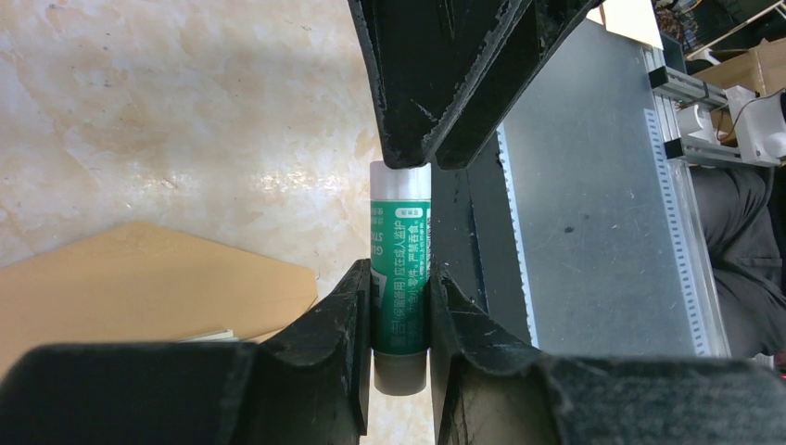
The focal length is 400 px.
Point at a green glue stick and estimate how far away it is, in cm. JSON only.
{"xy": [399, 185], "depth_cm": 11.9}
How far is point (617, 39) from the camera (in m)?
0.632
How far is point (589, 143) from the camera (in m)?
0.531
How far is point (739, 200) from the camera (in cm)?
80.6
